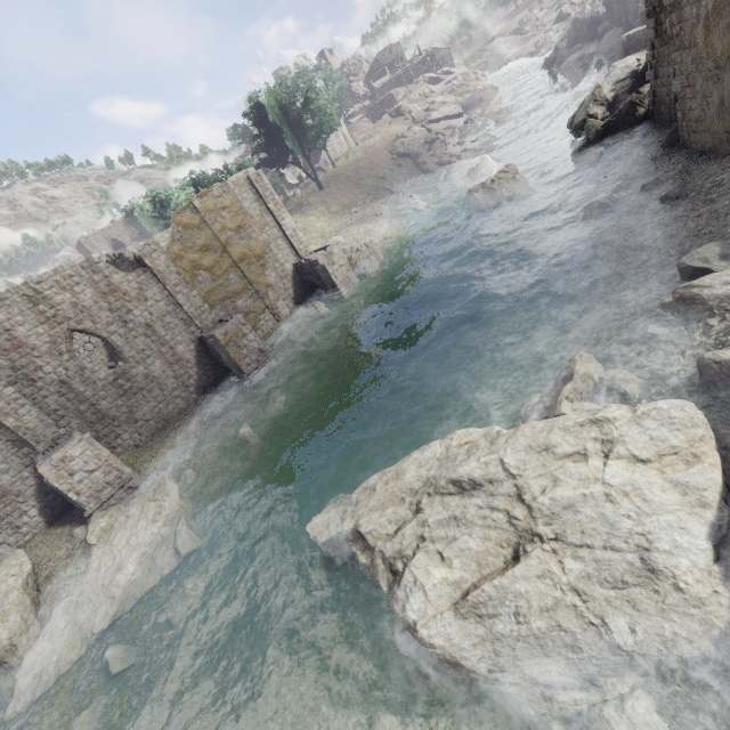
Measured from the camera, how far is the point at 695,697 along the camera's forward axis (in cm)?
520

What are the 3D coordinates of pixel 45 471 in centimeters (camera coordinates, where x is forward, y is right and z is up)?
(1620, -1420, -473)

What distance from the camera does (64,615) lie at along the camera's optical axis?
13.6 meters

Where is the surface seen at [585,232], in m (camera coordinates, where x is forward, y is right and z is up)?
(16.48, 9.97, 6.00)

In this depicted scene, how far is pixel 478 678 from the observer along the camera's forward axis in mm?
6305

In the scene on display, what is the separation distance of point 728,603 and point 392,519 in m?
5.21

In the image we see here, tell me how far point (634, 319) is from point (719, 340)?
2480 mm

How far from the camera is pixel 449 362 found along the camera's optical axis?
52.8 ft

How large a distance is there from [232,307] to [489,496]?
22.2 metres

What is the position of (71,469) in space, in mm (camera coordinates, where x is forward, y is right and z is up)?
(16562, -13328, -4736)

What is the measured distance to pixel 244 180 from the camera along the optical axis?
2561 cm

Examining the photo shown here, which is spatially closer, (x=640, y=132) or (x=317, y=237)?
(x=640, y=132)

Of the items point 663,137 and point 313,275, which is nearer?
point 663,137

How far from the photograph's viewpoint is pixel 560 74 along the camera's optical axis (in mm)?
42875

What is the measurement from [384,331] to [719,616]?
17158mm

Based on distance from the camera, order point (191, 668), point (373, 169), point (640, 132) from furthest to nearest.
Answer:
point (373, 169) → point (640, 132) → point (191, 668)

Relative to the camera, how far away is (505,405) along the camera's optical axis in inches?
481

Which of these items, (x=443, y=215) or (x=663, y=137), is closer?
(x=663, y=137)

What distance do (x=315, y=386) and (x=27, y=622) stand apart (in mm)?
14389

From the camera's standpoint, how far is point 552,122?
3662cm

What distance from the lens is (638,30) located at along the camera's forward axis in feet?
89.7

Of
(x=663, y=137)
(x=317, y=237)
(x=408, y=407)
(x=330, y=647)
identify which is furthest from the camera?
(x=317, y=237)

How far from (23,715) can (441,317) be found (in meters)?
21.7
